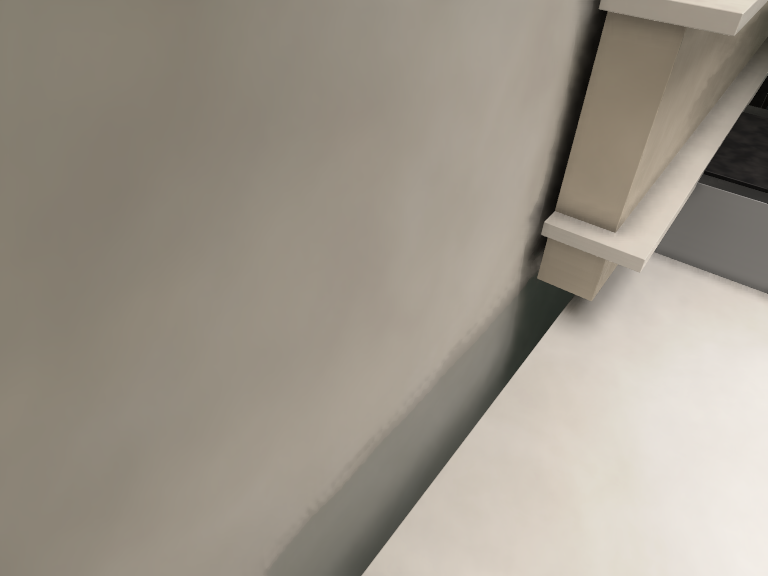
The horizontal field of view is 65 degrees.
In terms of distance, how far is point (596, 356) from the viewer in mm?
1151

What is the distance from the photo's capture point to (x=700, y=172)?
4.305ft

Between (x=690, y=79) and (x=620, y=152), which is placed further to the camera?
(x=690, y=79)

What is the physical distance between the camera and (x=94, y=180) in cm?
35.4

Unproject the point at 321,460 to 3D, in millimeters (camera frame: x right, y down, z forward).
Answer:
(-83, 228, 790)

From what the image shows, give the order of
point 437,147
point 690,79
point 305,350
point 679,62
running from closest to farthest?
1. point 305,350
2. point 437,147
3. point 679,62
4. point 690,79

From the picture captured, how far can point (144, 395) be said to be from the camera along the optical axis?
0.46 m

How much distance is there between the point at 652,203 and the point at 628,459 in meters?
0.52

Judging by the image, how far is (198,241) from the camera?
0.44 m

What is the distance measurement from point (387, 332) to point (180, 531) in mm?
347

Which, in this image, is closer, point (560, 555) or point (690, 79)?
point (560, 555)

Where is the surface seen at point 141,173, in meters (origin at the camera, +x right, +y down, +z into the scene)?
(-0.154, -0.073, 0.379)

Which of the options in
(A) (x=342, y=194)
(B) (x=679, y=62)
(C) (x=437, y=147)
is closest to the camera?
(A) (x=342, y=194)

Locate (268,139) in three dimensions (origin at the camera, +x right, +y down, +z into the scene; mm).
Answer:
(-89, -115, 462)

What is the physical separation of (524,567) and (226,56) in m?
0.74

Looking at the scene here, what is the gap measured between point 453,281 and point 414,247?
0.616ft

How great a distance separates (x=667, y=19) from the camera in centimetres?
84.2

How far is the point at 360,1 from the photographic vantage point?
1.596ft

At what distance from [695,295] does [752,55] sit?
1.19 metres

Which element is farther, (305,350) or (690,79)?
(690,79)

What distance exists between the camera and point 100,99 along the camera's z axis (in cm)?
33.7

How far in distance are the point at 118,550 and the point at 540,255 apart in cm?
103.9

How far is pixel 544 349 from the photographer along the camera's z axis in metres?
1.16
